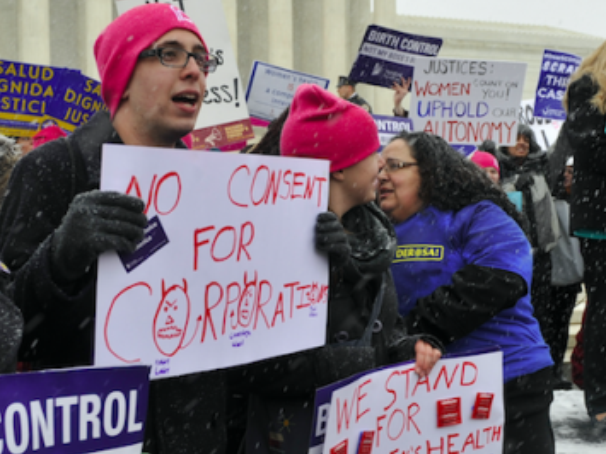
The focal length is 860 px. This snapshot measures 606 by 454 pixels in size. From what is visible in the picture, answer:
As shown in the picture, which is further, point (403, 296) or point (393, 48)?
point (393, 48)

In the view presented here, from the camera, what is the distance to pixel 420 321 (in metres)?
3.00

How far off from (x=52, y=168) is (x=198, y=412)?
684 mm

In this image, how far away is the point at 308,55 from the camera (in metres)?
41.2

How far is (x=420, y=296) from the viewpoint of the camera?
3127 mm

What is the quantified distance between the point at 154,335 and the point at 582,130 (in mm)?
3469

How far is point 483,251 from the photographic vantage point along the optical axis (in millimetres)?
3015

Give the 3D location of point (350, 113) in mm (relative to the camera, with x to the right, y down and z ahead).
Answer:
(138, -331, 2542)

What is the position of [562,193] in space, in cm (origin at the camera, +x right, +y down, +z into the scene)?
(226, -28, 766)

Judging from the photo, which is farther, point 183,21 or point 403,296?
point 403,296

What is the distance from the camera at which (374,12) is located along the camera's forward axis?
40300 millimetres

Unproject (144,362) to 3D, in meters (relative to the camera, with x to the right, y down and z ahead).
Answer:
(-0.34, 0.29, 1.80)

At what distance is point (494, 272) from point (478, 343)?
0.29 meters

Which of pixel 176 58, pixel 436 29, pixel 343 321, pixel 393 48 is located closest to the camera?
pixel 176 58

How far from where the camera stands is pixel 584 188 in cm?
472

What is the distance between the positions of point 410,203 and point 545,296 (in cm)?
460

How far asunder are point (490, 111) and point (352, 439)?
6476mm

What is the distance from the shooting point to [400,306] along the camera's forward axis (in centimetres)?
316

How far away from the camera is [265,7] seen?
130ft

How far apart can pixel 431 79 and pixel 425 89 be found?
0.36 feet

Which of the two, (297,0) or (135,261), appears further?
(297,0)

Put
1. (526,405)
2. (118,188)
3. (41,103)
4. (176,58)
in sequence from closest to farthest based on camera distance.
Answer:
(118,188) < (176,58) < (526,405) < (41,103)

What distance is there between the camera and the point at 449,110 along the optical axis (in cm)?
838
